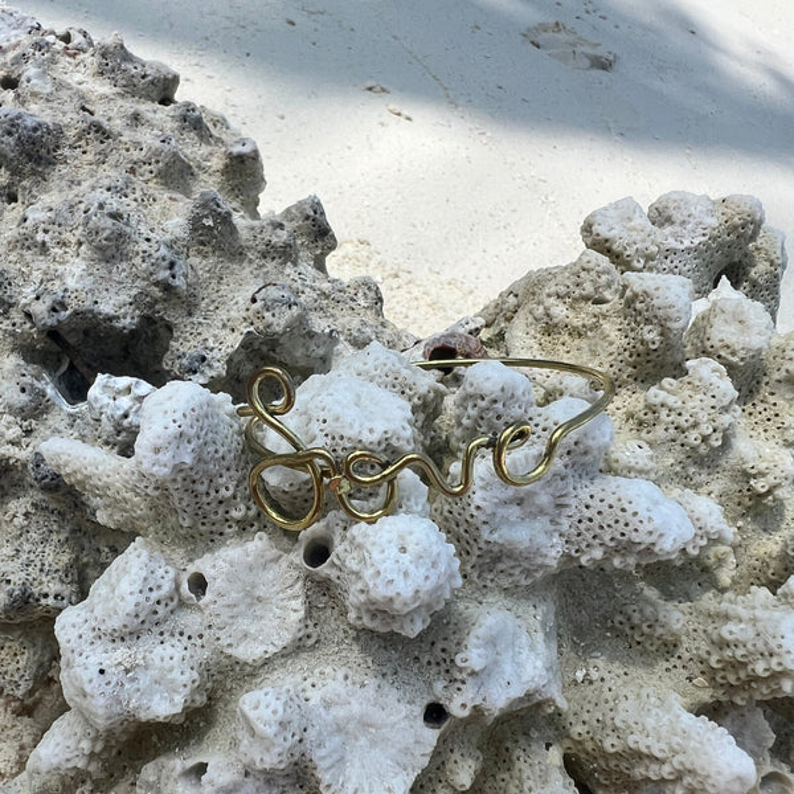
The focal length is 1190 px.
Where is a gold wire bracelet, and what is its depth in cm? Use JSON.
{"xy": [388, 470], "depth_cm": 20.5}
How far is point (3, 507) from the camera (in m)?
0.245
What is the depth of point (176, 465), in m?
0.210
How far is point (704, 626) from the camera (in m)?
0.235
